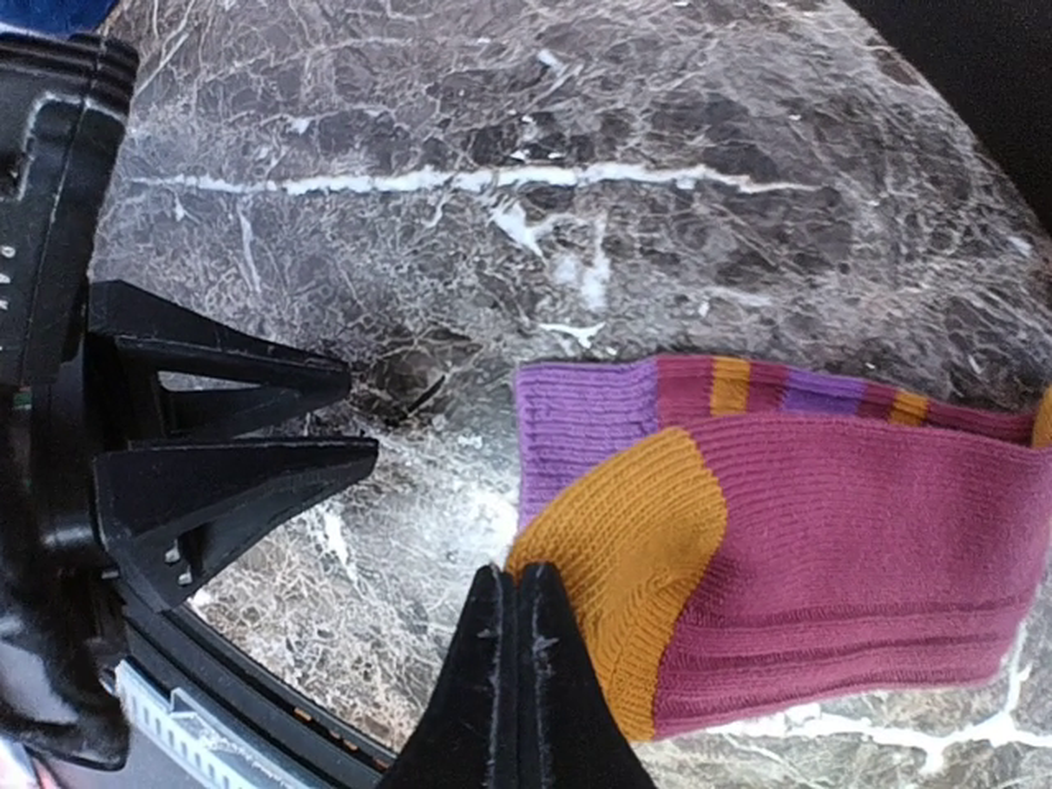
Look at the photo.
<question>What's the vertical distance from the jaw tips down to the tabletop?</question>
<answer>84 mm</answer>
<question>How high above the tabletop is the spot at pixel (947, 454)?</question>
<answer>22 mm</answer>
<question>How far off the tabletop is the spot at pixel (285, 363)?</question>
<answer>38 mm</answer>
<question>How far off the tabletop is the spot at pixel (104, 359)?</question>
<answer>78 mm</answer>
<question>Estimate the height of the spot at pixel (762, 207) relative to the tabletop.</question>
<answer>0 mm</answer>
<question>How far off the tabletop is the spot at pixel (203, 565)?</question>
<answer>61 mm</answer>
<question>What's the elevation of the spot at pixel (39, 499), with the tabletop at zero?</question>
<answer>110 mm</answer>
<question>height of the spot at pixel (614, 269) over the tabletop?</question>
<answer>0 mm</answer>
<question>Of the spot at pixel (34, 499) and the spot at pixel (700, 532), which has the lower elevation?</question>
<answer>the spot at pixel (700, 532)</answer>
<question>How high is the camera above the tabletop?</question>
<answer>158 mm</answer>
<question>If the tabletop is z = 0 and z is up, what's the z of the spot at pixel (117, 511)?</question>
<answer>98 mm</answer>
